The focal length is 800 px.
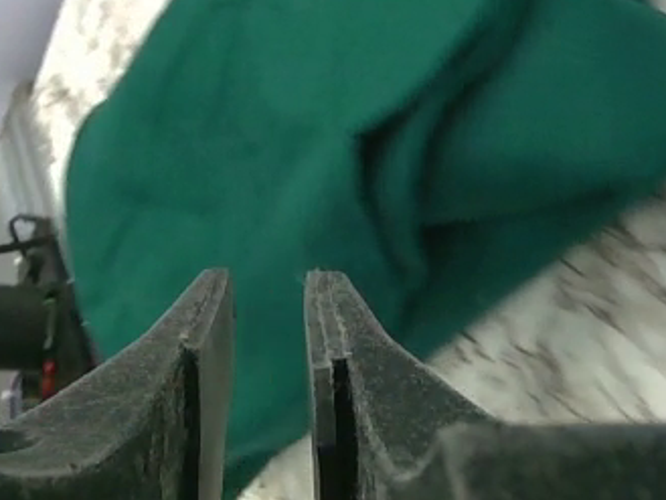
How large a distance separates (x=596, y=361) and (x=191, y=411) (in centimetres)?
16.7

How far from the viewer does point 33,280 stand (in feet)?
1.981

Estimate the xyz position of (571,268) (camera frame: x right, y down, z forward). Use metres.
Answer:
(0.072, 0.005, 0.243)

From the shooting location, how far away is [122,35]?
55.4 centimetres

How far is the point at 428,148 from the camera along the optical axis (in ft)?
0.630

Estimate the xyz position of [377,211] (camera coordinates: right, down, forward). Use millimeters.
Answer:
(11, -10, 201)

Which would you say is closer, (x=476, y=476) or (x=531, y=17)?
(x=476, y=476)

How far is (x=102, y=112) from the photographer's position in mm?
381

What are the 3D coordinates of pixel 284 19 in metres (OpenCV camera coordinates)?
(-0.017, -0.078, 0.265)

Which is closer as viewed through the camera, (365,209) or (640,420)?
(365,209)

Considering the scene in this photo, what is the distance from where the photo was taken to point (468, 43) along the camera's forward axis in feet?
0.580

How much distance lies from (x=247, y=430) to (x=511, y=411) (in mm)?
83

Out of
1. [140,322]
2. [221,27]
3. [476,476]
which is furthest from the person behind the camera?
[140,322]

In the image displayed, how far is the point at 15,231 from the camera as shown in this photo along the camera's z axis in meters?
0.635

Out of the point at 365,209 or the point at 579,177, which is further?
the point at 365,209

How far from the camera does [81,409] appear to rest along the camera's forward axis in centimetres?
8.3

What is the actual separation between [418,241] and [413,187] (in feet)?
0.051

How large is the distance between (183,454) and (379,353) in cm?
2.8

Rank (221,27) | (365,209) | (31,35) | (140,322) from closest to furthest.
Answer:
(365,209) → (221,27) → (140,322) → (31,35)

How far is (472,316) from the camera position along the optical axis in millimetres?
244

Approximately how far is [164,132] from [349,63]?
0.125 metres

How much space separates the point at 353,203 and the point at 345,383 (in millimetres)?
111

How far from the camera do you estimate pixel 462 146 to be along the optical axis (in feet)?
0.614
